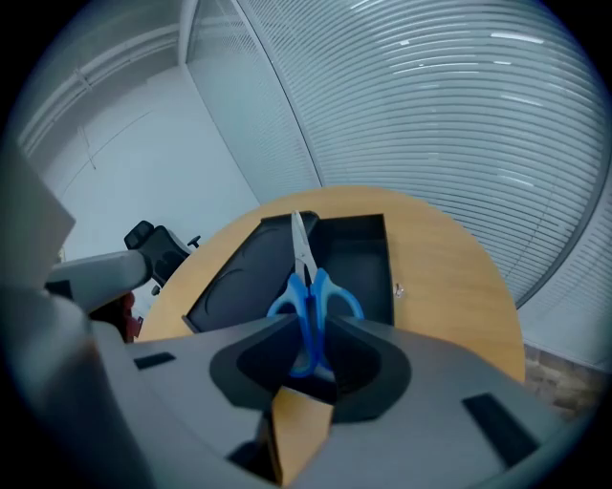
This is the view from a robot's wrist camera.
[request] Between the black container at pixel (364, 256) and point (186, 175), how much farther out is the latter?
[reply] 90.7cm
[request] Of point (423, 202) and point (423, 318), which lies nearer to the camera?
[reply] point (423, 318)
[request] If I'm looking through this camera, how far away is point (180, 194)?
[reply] 118.1cm
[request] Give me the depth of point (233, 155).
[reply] 124.0cm
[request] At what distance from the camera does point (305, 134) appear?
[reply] 57.0cm
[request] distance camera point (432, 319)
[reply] 13.0cm
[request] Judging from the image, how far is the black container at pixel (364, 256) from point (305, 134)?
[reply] 62.7cm
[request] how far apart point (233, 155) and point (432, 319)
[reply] 174.6cm
